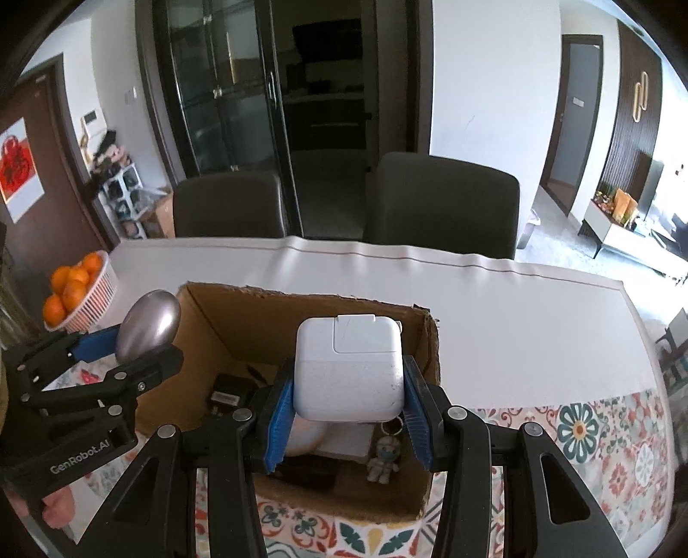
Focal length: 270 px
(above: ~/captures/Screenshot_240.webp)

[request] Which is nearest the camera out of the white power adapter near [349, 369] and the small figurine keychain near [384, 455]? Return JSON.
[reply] {"estimate": "white power adapter"}
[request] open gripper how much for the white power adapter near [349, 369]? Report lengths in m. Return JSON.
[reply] {"estimate_m": 0.043}
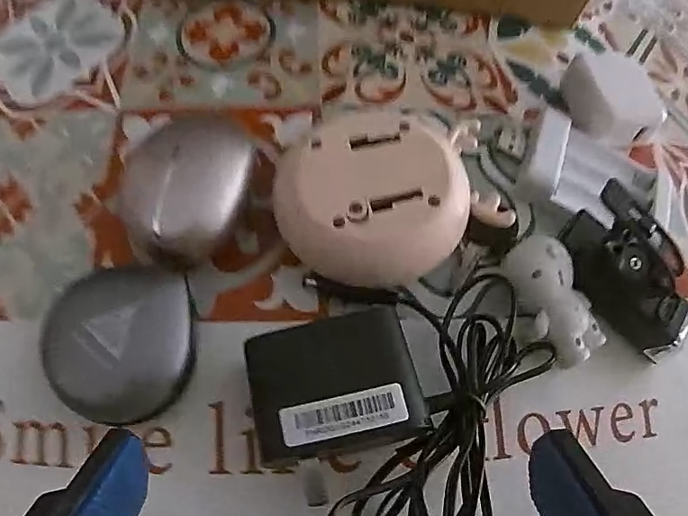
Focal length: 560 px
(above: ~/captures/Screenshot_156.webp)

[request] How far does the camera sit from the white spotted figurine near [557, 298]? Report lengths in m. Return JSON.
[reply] {"estimate_m": 0.193}
